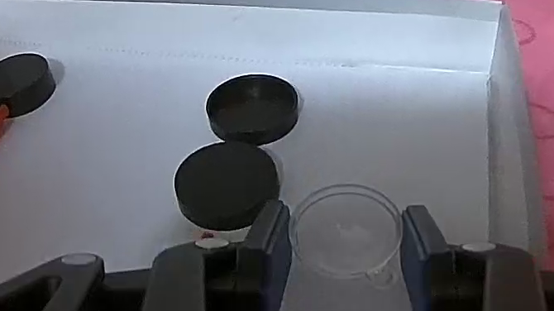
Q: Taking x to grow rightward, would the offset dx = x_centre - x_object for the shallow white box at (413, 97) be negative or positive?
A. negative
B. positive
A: A. negative
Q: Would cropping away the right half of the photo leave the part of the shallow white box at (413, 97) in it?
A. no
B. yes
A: A. no
